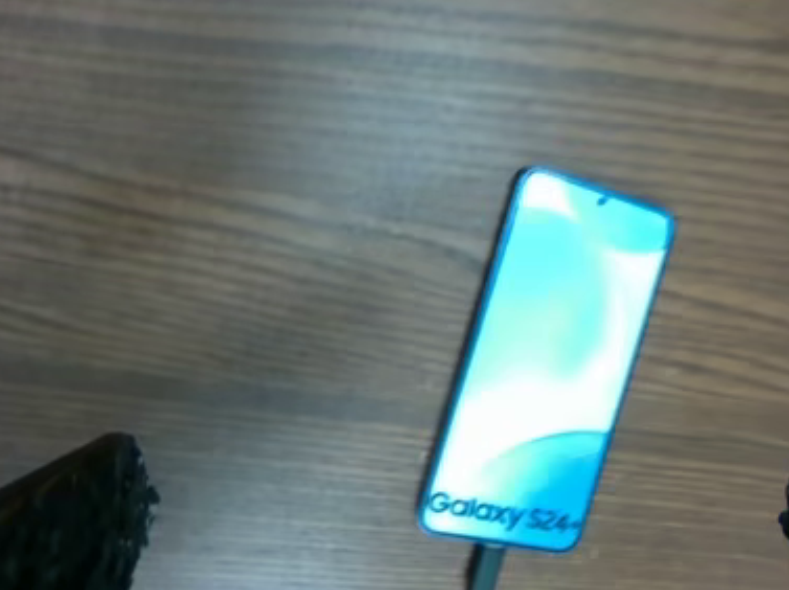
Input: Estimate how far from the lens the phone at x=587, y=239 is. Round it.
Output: approx. 29 centimetres
